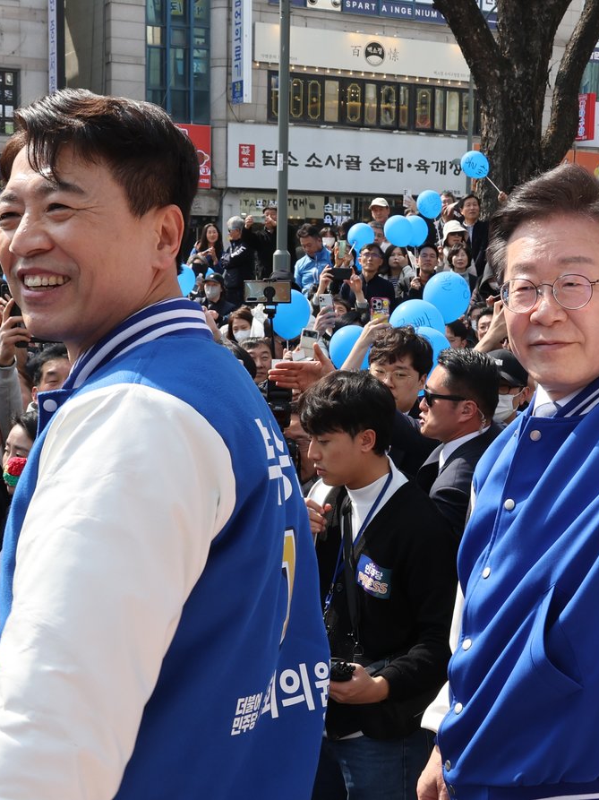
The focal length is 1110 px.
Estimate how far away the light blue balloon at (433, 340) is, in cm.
662.1
